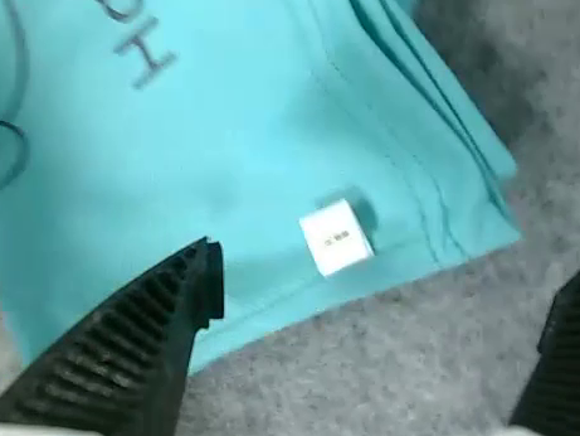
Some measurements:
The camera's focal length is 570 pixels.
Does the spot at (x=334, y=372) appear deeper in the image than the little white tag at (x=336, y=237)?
yes
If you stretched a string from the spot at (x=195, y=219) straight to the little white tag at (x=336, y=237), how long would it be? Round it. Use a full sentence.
The distance separating the spot at (x=195, y=219) and the little white tag at (x=336, y=237) is roughly 2 inches.
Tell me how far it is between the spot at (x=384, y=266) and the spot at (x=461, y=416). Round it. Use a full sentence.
The actual distance between the spot at (x=384, y=266) and the spot at (x=461, y=416) is close to 2 inches.
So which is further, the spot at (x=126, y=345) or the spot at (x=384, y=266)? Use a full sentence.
Comparing the spot at (x=126, y=345) with the spot at (x=384, y=266), the object at greater depth is the spot at (x=384, y=266).
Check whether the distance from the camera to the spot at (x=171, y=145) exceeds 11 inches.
no
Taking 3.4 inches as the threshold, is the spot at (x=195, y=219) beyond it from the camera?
yes
